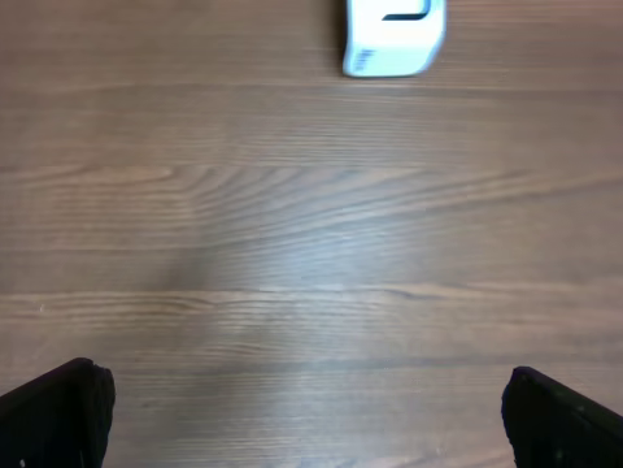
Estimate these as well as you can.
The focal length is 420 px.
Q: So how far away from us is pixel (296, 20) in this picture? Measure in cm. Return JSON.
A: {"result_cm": 45.7}
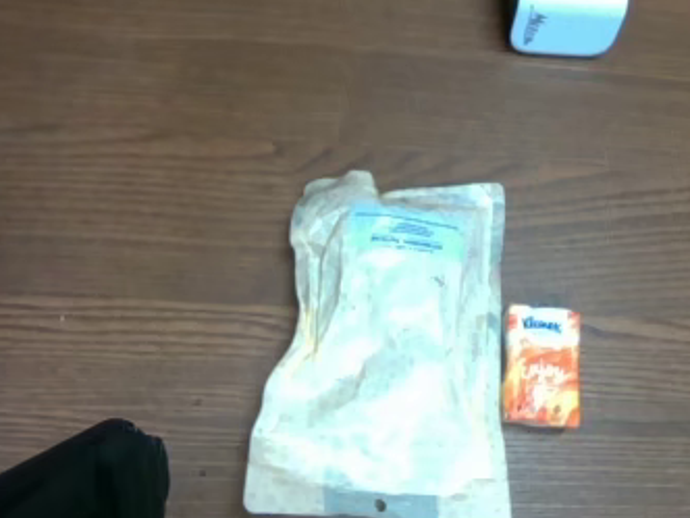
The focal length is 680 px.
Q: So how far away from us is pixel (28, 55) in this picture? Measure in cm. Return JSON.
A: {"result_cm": 52.3}
